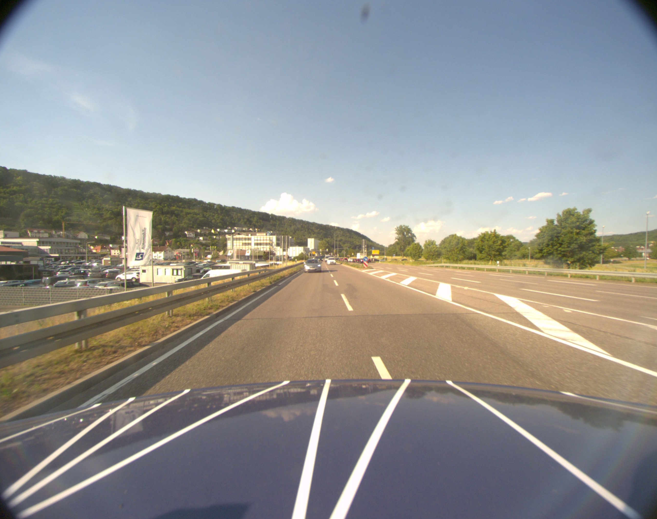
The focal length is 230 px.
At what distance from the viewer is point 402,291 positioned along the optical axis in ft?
30.9

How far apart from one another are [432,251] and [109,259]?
336ft

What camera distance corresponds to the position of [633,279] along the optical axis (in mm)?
15129

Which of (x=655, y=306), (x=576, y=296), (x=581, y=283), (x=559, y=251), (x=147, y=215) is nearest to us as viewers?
(x=655, y=306)

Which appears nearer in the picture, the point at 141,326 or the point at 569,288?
the point at 141,326

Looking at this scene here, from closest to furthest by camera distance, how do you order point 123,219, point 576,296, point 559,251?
point 576,296 → point 123,219 → point 559,251

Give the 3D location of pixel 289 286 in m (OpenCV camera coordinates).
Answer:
(-2.31, 1.58, 13.70)

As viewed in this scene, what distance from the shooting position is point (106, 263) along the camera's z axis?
71424mm

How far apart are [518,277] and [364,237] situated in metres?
16.8

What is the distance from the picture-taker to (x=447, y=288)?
391 inches

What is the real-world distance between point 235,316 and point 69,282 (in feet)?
106

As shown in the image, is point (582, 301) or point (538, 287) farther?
point (538, 287)

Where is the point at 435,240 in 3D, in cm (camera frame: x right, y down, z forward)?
(3520, -628, 7752)

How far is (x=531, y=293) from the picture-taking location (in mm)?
8810

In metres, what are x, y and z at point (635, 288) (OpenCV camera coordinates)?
(15.00, 1.40, 11.46)

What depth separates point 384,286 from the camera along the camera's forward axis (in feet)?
35.8

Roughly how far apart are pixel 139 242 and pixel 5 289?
15.6 metres

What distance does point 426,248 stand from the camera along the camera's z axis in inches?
3119

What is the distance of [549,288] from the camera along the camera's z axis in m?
10.3

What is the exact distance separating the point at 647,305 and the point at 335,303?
9358mm

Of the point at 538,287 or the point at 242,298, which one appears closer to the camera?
the point at 242,298

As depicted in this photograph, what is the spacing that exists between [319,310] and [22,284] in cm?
3256

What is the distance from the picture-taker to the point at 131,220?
16033mm
